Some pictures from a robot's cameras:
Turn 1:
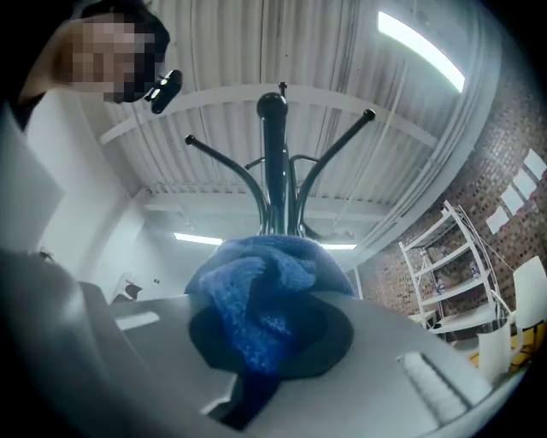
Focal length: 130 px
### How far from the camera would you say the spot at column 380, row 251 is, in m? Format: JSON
{"estimate_m": 2.62}

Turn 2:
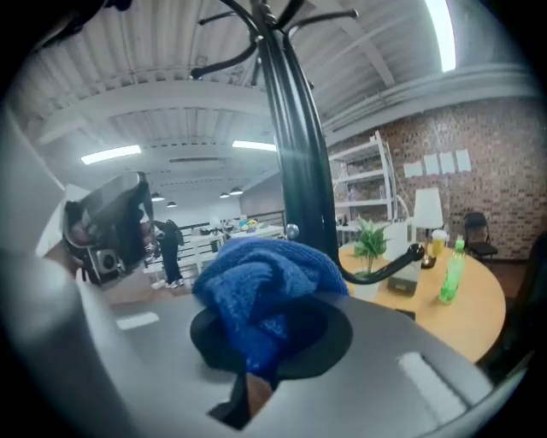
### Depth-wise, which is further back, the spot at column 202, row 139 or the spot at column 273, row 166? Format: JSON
{"estimate": "spot at column 273, row 166"}

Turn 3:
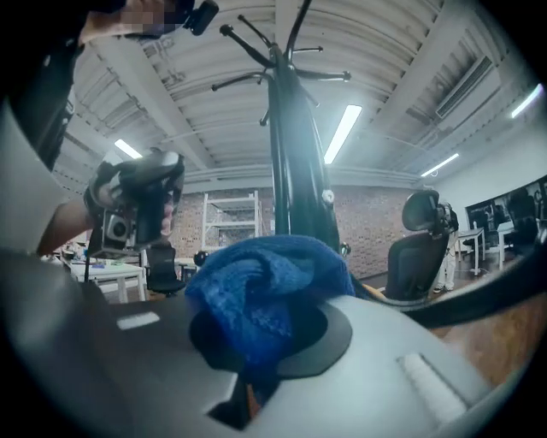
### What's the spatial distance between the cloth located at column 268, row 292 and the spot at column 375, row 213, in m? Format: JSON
{"estimate_m": 3.90}

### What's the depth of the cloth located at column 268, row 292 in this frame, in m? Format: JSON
{"estimate_m": 0.07}

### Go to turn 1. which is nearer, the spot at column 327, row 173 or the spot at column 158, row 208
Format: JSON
{"estimate": "spot at column 327, row 173"}

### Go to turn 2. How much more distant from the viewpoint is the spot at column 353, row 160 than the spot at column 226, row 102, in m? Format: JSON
{"estimate_m": 0.95}

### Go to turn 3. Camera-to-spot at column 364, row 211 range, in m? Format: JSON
{"estimate_m": 2.93}

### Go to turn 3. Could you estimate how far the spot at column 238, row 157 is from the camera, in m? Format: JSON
{"estimate_m": 2.78}

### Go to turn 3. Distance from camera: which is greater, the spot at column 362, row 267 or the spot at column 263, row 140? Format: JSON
{"estimate": "spot at column 362, row 267"}

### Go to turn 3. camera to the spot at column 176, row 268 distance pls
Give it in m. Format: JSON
{"estimate_m": 2.10}

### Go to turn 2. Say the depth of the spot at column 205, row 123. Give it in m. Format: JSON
{"estimate_m": 2.08}

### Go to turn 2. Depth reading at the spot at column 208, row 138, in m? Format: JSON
{"estimate_m": 2.63}

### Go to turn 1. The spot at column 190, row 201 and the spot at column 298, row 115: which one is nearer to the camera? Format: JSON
{"estimate": "spot at column 298, row 115"}

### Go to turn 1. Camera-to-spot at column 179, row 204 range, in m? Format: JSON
{"estimate_m": 2.18}

